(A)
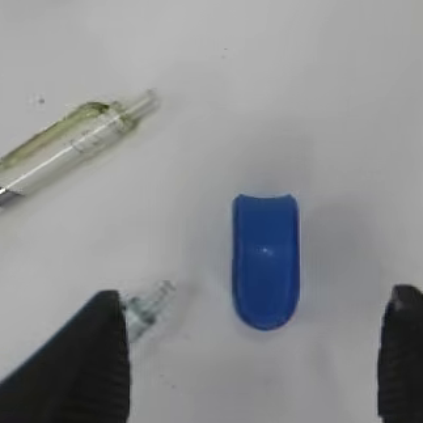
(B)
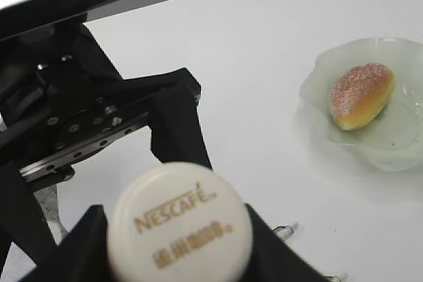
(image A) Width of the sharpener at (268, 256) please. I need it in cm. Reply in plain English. The sharpener at (268, 256): about 1.9 centimetres.
